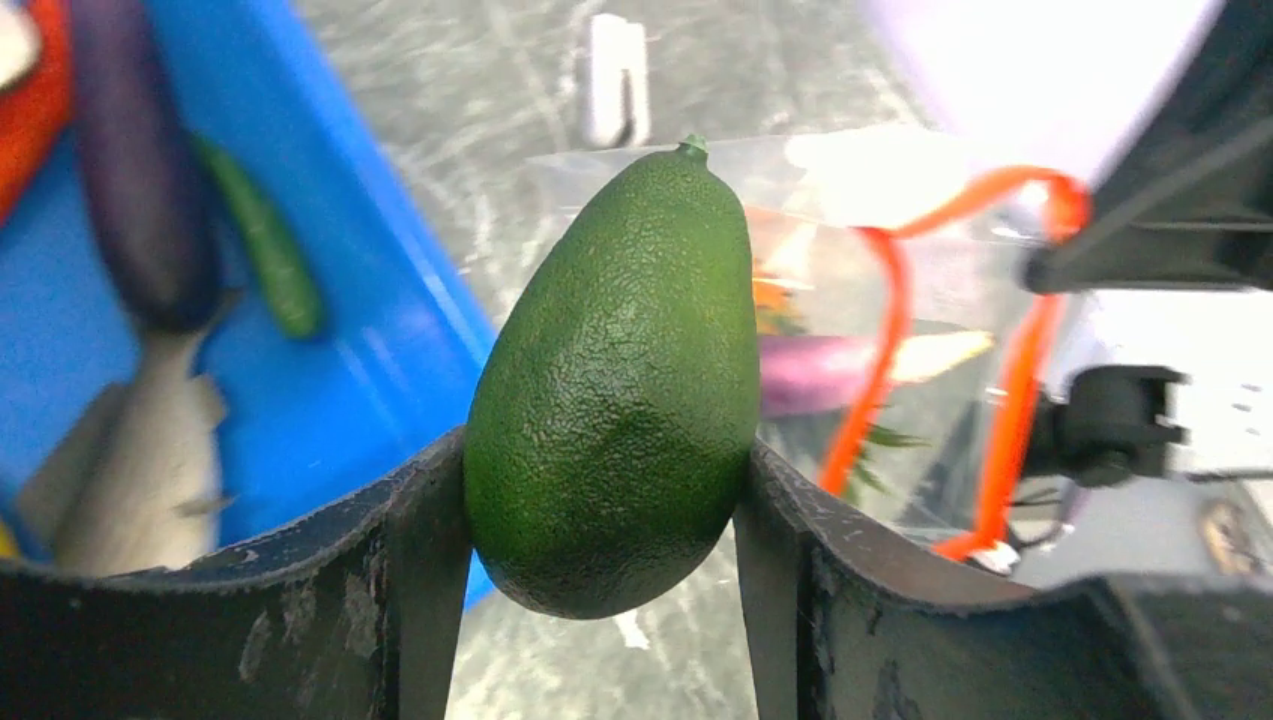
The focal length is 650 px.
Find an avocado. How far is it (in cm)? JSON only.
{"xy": [616, 401], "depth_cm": 11.0}
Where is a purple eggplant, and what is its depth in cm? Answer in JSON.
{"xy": [143, 176], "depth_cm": 29.7}
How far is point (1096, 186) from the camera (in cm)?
22.5
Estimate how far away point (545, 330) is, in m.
0.12
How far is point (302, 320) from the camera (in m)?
0.34
